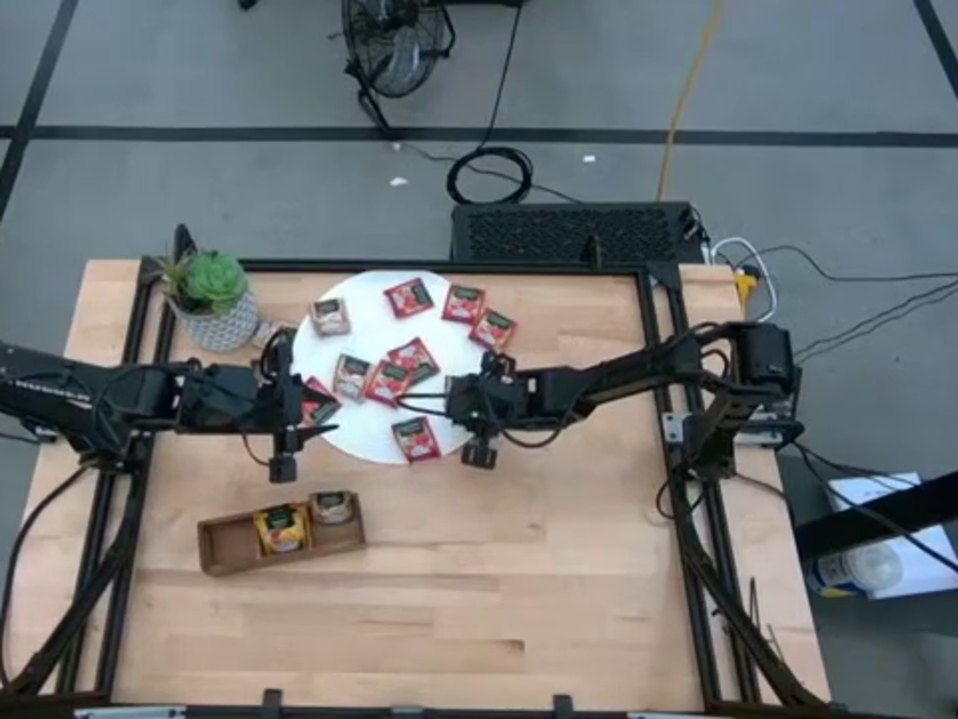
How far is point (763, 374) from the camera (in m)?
0.67
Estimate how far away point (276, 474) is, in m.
0.80
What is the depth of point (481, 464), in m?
0.97
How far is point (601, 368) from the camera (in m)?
0.78
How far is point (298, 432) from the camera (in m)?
0.82
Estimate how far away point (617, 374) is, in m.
0.76
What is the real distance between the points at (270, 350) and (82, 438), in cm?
29.3
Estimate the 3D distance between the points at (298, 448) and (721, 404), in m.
0.54
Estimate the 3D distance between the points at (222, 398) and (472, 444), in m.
0.42
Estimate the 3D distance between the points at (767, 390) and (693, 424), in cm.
24.6
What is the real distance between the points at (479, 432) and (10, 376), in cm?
63.7
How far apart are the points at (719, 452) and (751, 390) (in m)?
0.24
